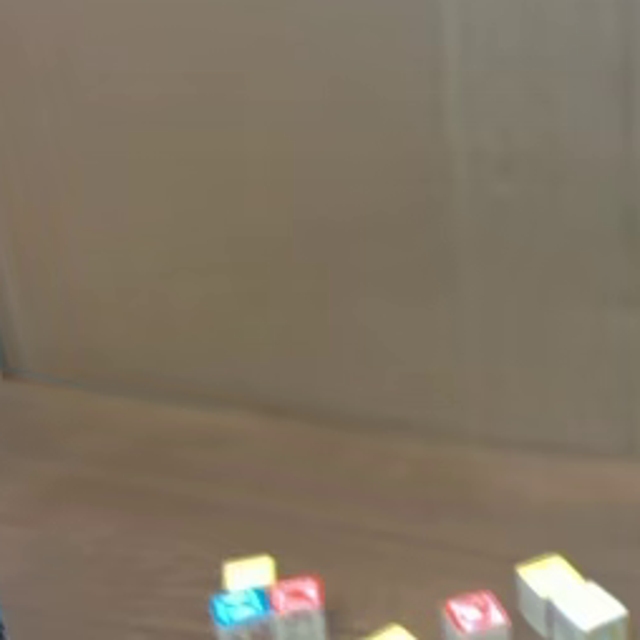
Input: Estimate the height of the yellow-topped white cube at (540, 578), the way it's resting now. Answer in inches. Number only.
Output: 1.3
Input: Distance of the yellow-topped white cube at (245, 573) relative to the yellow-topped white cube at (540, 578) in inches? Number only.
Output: 7.2
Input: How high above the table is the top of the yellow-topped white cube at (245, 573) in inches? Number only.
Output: 1.2
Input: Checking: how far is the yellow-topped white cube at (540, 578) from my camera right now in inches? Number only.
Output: 18.9
